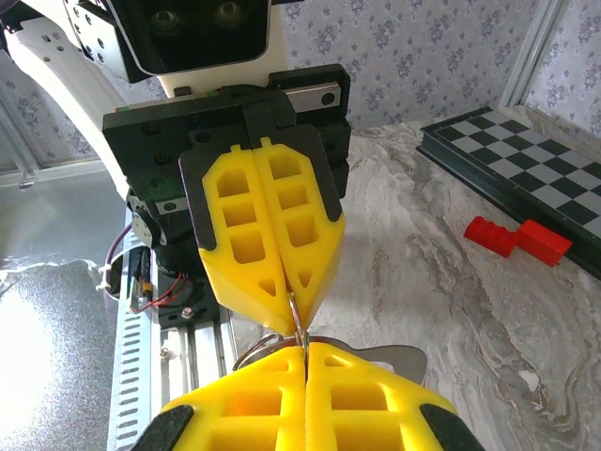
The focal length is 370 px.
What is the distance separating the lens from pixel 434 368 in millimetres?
389

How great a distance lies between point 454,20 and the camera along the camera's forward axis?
0.70 m

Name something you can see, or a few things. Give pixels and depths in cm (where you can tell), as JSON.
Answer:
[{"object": "flat silver blade", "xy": [403, 361]}, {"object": "chessboard", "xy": [526, 155], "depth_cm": 60.1}, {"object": "keyring", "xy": [298, 322]}]

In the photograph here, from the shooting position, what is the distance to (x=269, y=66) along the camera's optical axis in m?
0.15

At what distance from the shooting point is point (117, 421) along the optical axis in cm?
35.6

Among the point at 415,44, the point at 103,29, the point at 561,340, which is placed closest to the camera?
the point at 103,29

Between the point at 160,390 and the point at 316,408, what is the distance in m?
0.37

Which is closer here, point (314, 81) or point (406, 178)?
point (314, 81)

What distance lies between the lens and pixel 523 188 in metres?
0.54

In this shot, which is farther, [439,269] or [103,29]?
[439,269]

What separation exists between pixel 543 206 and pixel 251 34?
53.2cm

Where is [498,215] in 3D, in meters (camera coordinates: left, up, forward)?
(-0.300, 0.016, 0.558)

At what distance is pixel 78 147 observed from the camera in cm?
66.7

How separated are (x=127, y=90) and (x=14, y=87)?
0.17m

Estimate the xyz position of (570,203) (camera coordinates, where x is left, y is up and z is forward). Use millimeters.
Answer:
(-381, 32, 514)

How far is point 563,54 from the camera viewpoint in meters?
0.74

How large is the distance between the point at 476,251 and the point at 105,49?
0.48 metres

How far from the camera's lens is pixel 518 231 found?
0.50 meters
